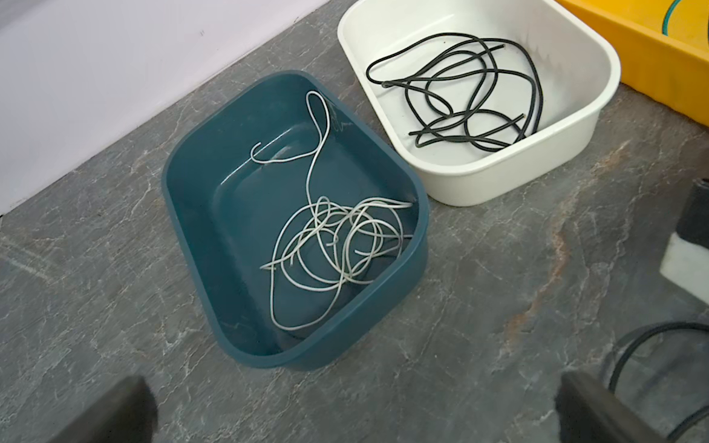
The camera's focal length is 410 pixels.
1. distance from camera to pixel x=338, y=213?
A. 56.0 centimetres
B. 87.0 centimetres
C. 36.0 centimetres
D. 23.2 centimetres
C
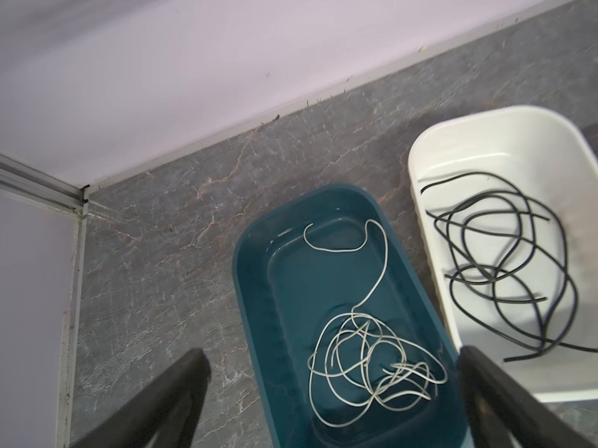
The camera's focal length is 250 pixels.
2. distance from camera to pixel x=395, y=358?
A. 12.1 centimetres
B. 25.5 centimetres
B
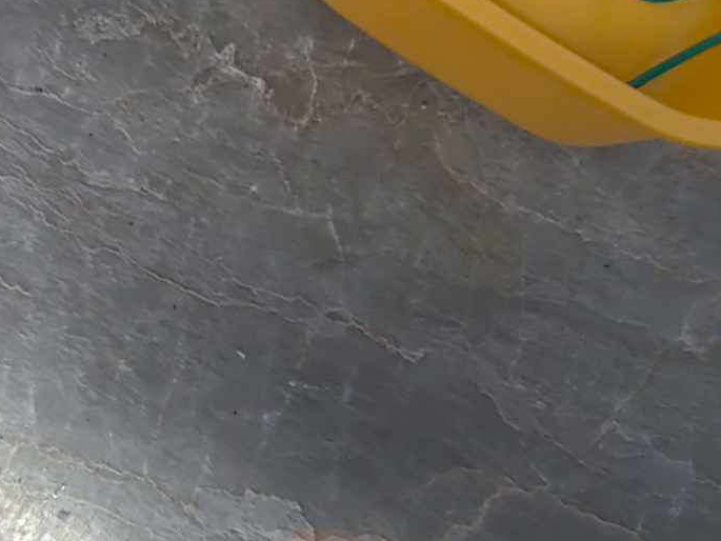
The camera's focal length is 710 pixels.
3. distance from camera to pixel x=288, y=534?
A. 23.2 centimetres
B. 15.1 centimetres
A
